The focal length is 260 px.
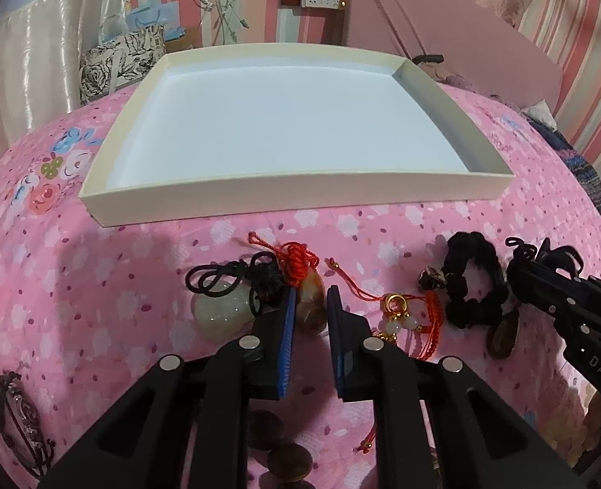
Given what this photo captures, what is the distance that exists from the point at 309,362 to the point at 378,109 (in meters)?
0.247

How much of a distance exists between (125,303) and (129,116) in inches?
6.17

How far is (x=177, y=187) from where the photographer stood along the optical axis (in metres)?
0.124

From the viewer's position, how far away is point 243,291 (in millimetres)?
127

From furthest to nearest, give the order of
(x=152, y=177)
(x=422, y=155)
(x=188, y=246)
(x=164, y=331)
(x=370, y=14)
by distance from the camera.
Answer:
1. (x=370, y=14)
2. (x=422, y=155)
3. (x=152, y=177)
4. (x=188, y=246)
5. (x=164, y=331)

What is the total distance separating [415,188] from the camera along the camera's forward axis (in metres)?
0.159

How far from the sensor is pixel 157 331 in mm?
114

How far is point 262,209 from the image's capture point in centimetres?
15.4

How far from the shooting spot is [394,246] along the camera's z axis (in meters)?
0.154

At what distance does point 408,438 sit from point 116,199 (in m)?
0.166

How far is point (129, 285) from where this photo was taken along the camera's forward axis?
124 mm

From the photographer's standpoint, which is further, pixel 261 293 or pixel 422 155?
pixel 422 155

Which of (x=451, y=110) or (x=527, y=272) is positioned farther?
(x=451, y=110)

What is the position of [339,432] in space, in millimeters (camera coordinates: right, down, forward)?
(17, 88, 96)

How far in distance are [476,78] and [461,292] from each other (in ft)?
4.621

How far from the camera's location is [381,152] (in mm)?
200

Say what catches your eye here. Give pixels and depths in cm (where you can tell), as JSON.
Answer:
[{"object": "red-and-gold charm bracelet", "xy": [403, 319]}, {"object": "red knotted cord", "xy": [296, 257]}, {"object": "dark bracelet", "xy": [17, 416]}, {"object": "shallow white tray", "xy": [293, 200], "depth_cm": 15.1}, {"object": "patterned bag", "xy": [118, 64], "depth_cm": 36.5}, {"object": "amber stone pendant", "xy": [310, 301], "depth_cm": 11.8}]

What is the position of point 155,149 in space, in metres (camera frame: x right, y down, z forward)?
(-0.120, -0.076, 0.179)
